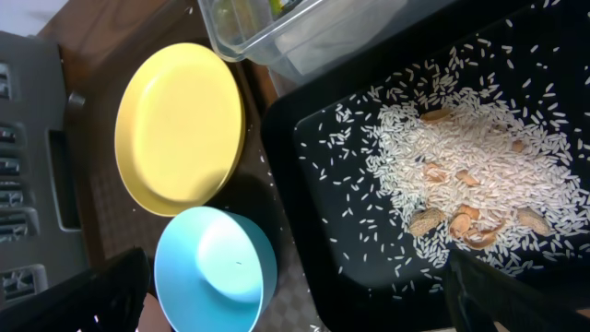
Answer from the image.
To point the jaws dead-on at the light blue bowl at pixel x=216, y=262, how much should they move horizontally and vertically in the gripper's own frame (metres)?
Move 0.077m left and 0.141m down.
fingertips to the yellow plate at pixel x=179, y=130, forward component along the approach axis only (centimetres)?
24.5cm forward.
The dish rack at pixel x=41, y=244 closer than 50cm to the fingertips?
Yes.
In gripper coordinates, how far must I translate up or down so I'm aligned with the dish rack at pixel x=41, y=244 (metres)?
It's 0.164m down.
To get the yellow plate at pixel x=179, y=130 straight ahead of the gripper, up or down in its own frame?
It's down.
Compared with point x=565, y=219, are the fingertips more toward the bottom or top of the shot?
The fingertips are closer to the bottom edge than point x=565, y=219.
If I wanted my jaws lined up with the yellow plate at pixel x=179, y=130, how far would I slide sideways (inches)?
Around 5.0in left.
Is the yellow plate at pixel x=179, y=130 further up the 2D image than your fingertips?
Yes.
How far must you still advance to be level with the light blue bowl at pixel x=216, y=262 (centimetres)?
The light blue bowl at pixel x=216, y=262: 15.8cm.
